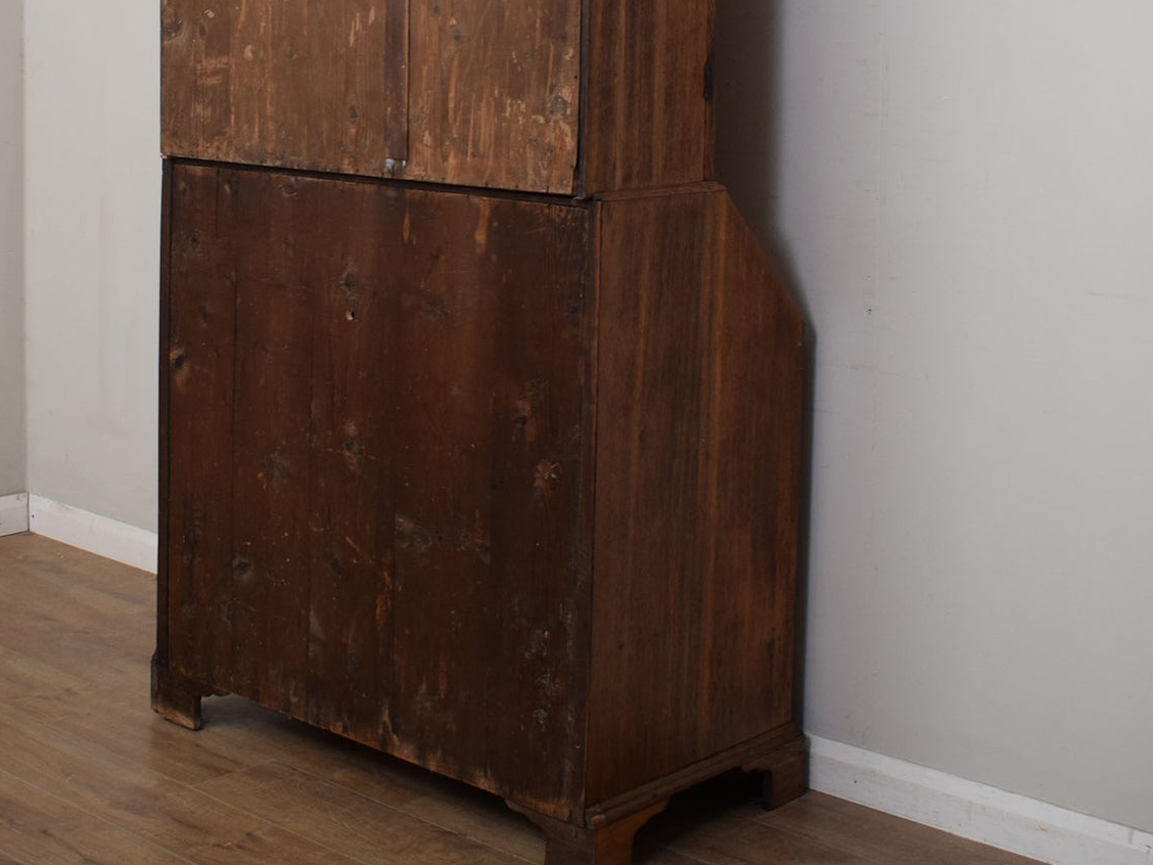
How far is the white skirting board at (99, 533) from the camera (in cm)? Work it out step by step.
Edges: (27, 512), (157, 553)
True size ≈ 31.6 cm
Apparent size = √((157 − 27)² + (553 − 512)²) = 136 px
Focal length ≈ 1730 px
Depth = focal length × true size ÷ apparent size = 1730 × 31.6 ÷ 136 = 402.0 cm
